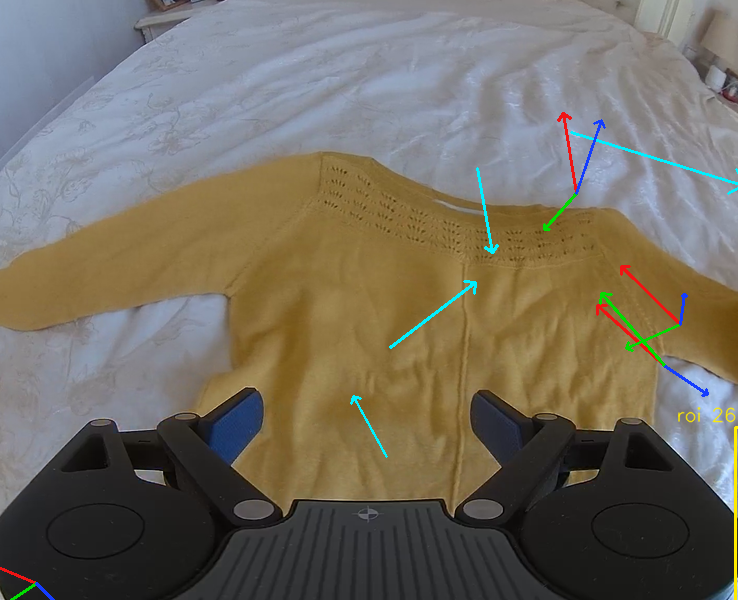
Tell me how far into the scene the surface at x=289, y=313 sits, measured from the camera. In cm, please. about 31.4cm
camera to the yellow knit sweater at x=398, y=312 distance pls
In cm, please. about 31.6cm
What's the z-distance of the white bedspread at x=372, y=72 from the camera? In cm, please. about 54.3cm
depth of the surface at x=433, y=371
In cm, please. about 29.0cm
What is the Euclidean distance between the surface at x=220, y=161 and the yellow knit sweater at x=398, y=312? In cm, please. about 28.0cm
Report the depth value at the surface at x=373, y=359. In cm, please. about 29.5cm
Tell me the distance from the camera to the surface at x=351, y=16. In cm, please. about 69.7cm
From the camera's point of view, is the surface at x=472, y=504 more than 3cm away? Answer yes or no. yes
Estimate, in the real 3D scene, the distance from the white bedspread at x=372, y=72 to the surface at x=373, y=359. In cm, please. about 47.5cm
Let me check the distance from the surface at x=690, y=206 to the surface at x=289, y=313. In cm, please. about 57.4cm
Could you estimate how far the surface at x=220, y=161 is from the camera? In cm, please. about 41.3cm
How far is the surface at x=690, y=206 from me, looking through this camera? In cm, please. about 41.9cm
